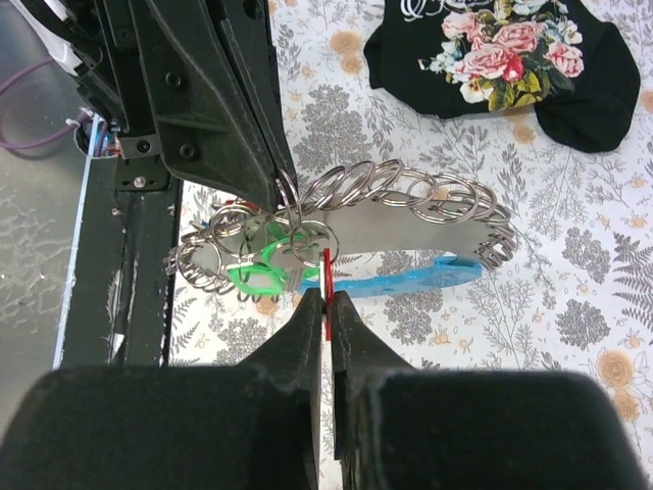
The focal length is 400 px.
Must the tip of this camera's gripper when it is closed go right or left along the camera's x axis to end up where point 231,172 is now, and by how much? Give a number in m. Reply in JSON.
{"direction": "left", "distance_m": 0.037}

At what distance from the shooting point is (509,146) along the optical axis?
546 mm

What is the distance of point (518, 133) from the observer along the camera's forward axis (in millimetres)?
552

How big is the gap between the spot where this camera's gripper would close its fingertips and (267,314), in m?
0.346

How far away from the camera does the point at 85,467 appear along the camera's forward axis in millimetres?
30

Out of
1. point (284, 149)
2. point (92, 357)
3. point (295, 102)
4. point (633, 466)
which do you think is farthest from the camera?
point (295, 102)

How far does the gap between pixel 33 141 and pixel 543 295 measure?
71.0 centimetres

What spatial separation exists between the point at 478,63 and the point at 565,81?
4.45 inches

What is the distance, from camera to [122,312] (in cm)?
48.3

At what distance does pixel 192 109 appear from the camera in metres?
0.163

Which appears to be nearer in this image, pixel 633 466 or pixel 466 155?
pixel 633 466

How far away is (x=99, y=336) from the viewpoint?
0.472 m

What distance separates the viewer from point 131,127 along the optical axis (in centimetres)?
17.9

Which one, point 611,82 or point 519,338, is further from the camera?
point 611,82

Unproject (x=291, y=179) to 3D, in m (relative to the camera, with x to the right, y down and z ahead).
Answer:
(-0.013, -0.023, 0.132)

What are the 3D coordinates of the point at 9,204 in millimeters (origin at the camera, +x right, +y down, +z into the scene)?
(-426, -60, 525)

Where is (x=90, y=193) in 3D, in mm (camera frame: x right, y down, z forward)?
(-319, -75, 527)

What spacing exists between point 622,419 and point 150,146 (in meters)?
0.543

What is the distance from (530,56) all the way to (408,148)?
196mm

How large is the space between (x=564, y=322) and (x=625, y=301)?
8.3cm

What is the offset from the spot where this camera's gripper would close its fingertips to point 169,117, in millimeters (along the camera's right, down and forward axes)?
(-65, -72, 13)

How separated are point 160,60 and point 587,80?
573 mm

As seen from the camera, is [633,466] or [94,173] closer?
[633,466]

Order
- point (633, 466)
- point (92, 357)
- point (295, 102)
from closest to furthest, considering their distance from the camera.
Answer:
point (633, 466) < point (92, 357) < point (295, 102)

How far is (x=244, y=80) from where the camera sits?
14.1cm

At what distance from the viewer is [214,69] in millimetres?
137

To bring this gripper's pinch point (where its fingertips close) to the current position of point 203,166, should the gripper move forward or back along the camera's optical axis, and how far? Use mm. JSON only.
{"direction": "forward", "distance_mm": 24}
